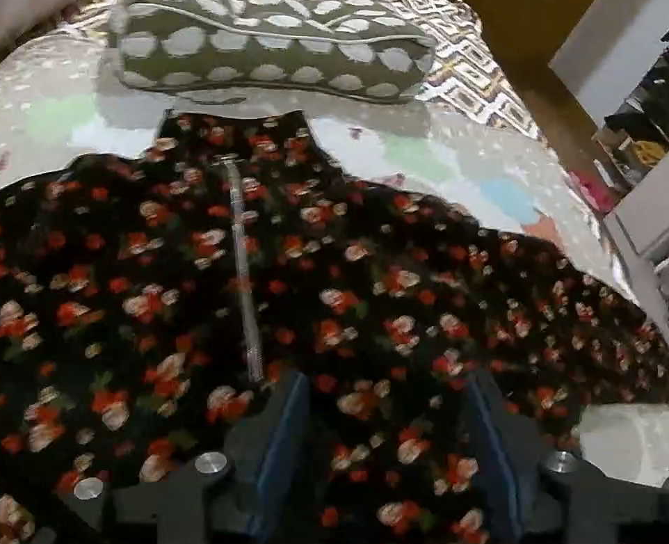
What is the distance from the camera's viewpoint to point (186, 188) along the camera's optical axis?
340mm

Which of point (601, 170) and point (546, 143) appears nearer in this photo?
point (546, 143)

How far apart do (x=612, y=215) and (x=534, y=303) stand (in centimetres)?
174.0

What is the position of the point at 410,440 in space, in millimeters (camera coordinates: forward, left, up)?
(271, -49, -114)

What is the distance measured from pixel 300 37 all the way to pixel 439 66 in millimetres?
411

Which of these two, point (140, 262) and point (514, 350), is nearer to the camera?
point (140, 262)

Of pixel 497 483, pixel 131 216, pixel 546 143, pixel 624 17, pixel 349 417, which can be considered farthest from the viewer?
pixel 624 17

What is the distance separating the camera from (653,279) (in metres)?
1.45

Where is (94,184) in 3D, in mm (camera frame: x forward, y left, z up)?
(303, 196, 69)

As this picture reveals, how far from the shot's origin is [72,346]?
242mm

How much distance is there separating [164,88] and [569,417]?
52.6 centimetres

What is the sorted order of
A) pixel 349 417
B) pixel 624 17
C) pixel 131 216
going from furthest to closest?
pixel 624 17, pixel 131 216, pixel 349 417

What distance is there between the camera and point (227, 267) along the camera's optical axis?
316 mm

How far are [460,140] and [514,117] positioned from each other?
0.24 metres

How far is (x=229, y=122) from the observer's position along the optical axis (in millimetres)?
405

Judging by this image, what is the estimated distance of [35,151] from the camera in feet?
1.08

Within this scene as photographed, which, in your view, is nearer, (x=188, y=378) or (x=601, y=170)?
(x=188, y=378)

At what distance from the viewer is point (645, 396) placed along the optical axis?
14.28 inches

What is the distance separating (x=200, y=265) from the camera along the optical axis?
1.017 feet

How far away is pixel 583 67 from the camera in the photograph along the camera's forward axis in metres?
2.47

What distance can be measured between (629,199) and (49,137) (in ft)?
6.70

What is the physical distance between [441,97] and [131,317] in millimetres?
598

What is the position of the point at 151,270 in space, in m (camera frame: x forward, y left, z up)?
(0.294, 0.135, 0.001)
